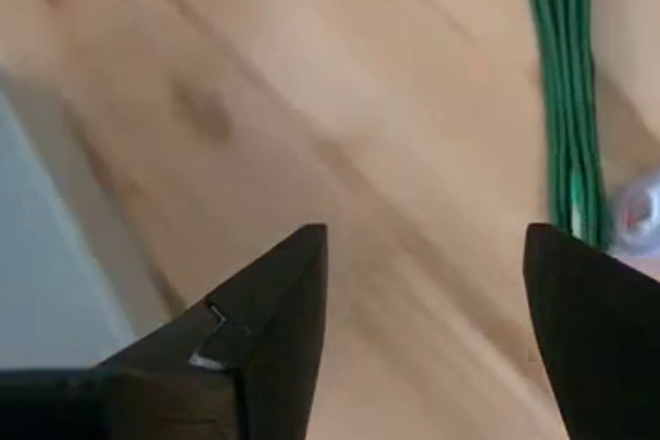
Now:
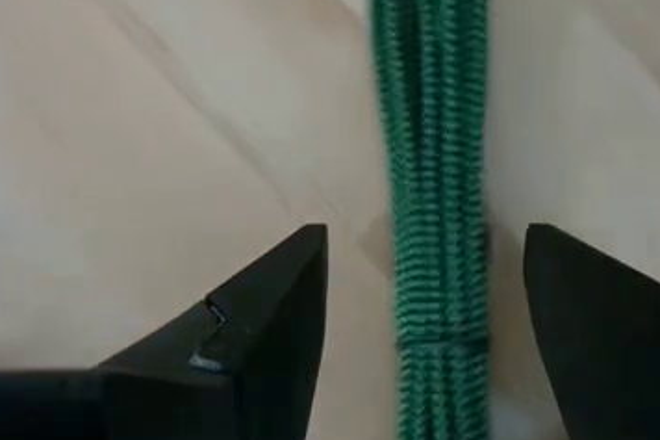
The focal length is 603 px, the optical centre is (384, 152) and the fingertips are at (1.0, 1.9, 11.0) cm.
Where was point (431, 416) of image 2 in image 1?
[569, 154]
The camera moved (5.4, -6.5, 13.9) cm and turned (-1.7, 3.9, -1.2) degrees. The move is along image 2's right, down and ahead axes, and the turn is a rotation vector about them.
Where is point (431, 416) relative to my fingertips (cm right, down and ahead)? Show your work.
Match in image 1: (569, 154)
Lens distortion: small
Corrected for the turn = (569, 154) rotated by (1.7, -3.9, 1.2) degrees = (525, 140)
Shift in y = 140 - 416 = -276 px
Pixels from centre = 140 - 152 = -12 px
Depth = (focal length × move down - pixels from centre × move ahead) / shift = (603 × (-6.5) - (-12) × 13.9) / (-276) = (-3919.5 - (-166.8)) / (-276) = -3752.7 / (-276) = 13.6 cm
Right of the camera = (x - centre x) × depth / focal length = (431 - 384) × 13.6 / 603 = 1.1 cm
Down from the camera = (y - centre y) × depth / focal length = (416 - 152) × 13.6 / 603 = 6.0 cm
Offset = (right, down, depth) - fingertips = (1.1, 6.0, 13.6) - (1.0, 1.9, 11.0) = (0.1, 4.1, 2.6) cm
Between the fingers? no
